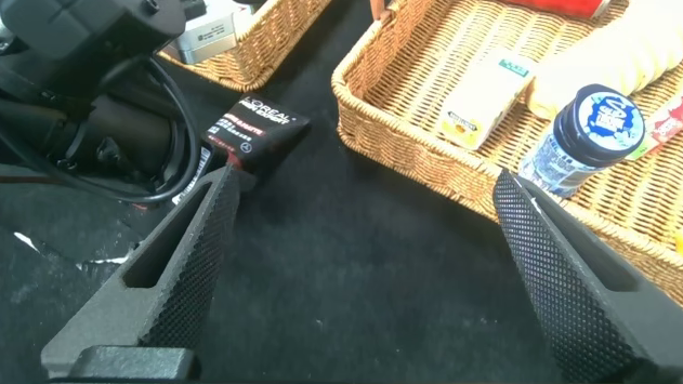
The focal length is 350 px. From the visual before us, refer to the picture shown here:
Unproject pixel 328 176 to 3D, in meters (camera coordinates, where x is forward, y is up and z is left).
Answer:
(0.319, 0.014, 0.012)

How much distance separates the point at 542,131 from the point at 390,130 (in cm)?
15.4

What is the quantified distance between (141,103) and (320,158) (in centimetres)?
15.8

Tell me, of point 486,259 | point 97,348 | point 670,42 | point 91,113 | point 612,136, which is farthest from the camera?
point 670,42

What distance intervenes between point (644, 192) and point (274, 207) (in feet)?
1.021

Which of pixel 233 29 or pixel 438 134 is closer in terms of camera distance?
pixel 233 29

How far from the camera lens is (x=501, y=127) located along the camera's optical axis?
1.065ft

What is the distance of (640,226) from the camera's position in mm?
278

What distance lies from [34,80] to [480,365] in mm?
307

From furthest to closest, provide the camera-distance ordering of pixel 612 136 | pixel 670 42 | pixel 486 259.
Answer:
pixel 670 42 > pixel 486 259 > pixel 612 136

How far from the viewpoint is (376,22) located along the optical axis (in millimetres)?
299

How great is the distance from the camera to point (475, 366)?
0.816 feet

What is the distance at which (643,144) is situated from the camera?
11.01 inches

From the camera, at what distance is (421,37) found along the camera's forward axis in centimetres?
37.2

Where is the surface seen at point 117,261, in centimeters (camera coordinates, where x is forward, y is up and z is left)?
(29.8, -6.0, 19.2)

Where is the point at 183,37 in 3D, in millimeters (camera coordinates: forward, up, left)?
(206, 91, 93)

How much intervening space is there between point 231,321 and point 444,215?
0.193 metres

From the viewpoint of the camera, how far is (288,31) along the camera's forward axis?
1.198 feet

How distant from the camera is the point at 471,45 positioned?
1.198ft

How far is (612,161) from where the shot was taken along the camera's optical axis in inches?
8.75

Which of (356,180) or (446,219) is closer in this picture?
(446,219)

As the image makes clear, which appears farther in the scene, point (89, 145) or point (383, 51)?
point (383, 51)

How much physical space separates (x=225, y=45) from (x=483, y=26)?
28.0 cm
